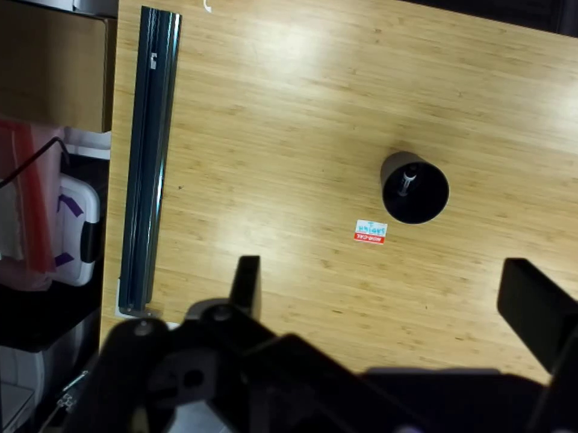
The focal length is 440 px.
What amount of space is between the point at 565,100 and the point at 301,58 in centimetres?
39.9

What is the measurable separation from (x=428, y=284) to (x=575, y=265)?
246mm

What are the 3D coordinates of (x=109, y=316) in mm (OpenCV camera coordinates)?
(-344, 192, 855)

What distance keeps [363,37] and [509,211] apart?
0.366m

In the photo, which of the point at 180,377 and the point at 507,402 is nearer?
the point at 507,402

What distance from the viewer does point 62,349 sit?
1.210 meters

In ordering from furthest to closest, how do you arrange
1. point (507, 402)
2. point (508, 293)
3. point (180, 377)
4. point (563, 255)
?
point (563, 255), point (508, 293), point (180, 377), point (507, 402)

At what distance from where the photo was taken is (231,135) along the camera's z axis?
722 mm

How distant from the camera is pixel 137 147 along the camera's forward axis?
0.719 m

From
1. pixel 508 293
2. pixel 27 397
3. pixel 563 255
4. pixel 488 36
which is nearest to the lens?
pixel 508 293

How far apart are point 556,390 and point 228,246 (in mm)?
732

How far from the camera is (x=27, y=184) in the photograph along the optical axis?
39.31 inches

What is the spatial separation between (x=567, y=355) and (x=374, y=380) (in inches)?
1.59

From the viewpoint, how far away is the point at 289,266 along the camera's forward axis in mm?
793

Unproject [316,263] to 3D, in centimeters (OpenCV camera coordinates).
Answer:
(4.9, 8.3, 78.7)

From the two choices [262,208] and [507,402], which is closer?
[507,402]

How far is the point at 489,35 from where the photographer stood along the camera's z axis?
63.2cm

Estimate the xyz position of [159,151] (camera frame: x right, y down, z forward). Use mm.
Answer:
(-211, -107, 727)

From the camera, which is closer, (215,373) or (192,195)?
(215,373)

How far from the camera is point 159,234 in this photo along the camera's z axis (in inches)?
31.35

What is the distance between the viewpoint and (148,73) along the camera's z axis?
0.672 m

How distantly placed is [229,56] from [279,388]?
26.06 inches

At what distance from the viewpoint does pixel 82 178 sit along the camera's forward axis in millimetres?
1027
